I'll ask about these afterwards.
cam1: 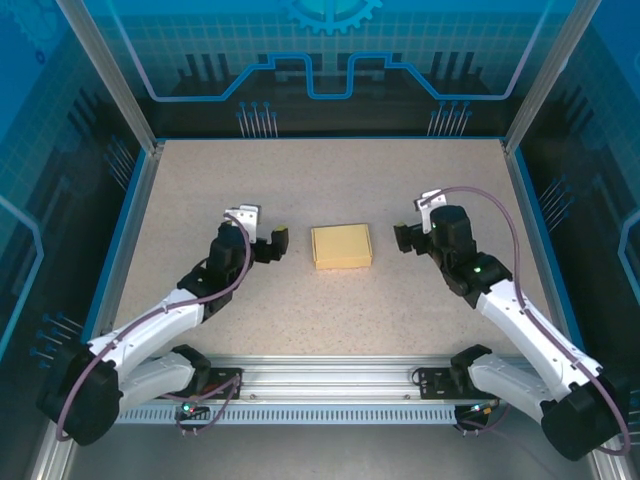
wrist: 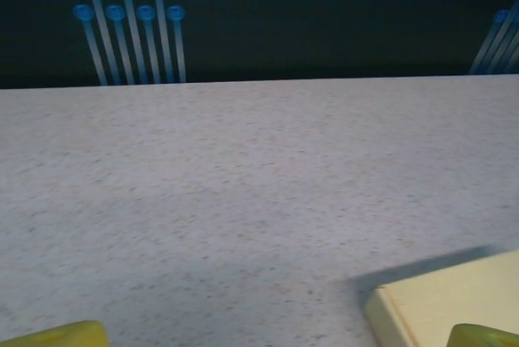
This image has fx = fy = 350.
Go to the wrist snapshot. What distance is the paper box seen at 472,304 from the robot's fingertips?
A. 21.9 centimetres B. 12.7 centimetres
A
